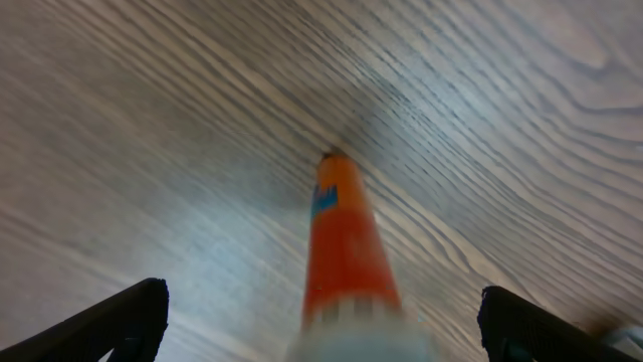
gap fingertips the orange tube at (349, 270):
1 cm.
